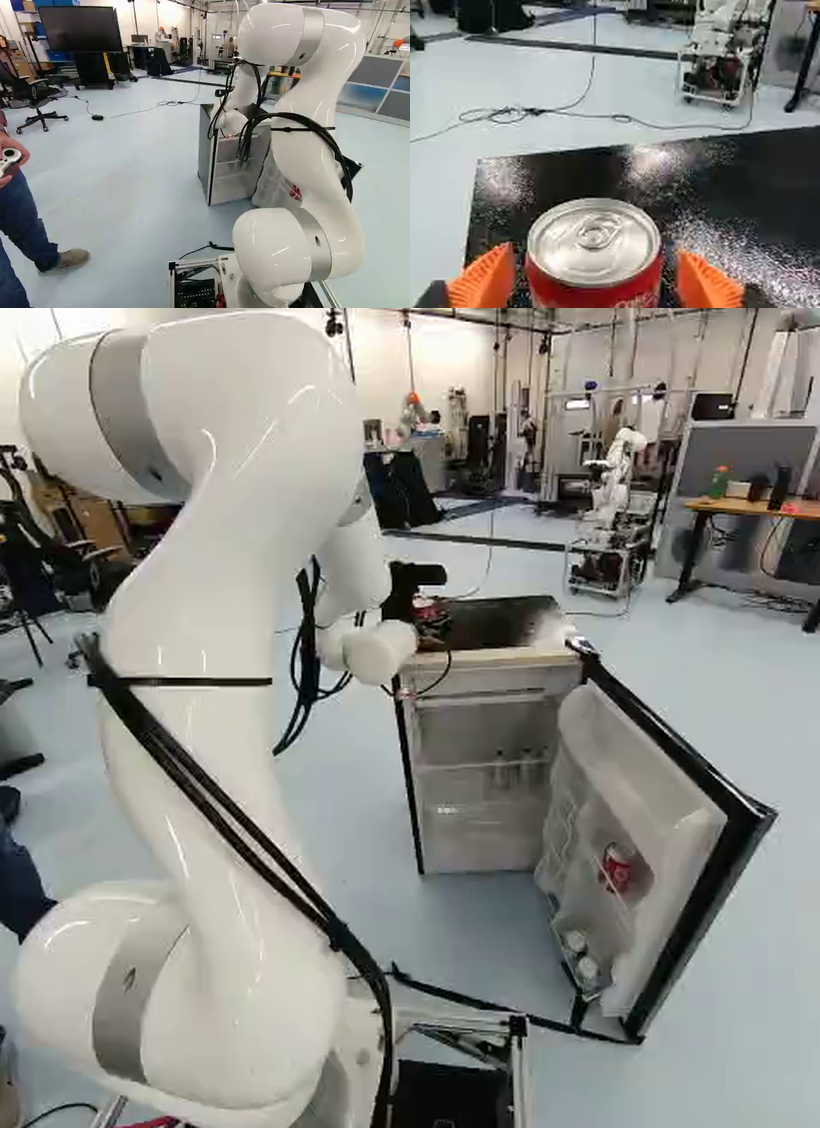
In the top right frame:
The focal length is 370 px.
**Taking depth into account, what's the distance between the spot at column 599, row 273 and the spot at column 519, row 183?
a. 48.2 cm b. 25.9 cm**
b

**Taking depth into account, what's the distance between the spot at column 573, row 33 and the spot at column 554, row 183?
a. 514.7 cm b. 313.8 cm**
a

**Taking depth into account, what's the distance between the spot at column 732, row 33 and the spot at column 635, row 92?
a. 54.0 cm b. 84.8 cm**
b

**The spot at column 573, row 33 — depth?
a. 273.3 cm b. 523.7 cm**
b

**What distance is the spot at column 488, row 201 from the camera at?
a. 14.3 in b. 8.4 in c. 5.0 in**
a

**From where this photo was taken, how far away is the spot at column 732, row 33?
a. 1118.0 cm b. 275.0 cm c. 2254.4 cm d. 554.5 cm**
b

